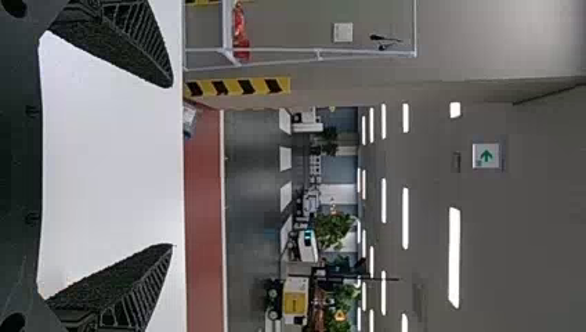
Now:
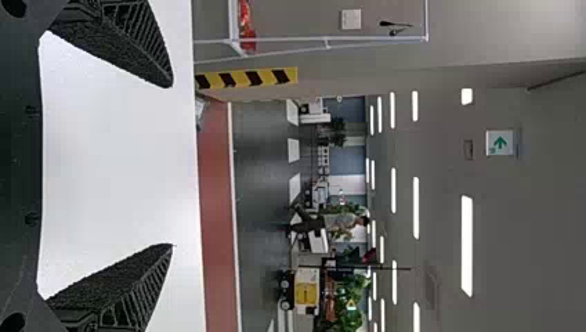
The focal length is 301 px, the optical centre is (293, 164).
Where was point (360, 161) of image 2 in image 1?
[351, 170]
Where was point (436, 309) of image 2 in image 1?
[423, 321]
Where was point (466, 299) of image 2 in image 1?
[453, 311]
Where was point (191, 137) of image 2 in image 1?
[178, 145]
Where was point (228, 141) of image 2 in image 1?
[220, 148]
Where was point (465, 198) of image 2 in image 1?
[453, 210]
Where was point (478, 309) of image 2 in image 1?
[465, 319]
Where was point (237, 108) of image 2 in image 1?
[229, 116]
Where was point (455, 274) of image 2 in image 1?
[442, 285]
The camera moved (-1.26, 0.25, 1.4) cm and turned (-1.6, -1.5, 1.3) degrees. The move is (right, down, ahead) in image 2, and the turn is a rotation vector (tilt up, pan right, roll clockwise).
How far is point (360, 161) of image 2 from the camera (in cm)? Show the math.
In image 1: (351, 170)
Lens distortion: small
Corrected for the turn = (351, 170) rotated by (1.6, 1.5, -1.3) degrees = (359, 160)
Shift in x = 359 - 360 = -1 px, too small to triangulate
Depth ≈ 1110.3 cm
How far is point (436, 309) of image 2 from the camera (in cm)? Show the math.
In image 1: (423, 321)
Lens distortion: small
Corrected for the turn = (423, 321) rotated by (1.6, 1.5, -1.3) degrees = (434, 309)
Shift in x = 434 - 436 = -2 px, too small to triangulate
Depth ≈ 503.3 cm
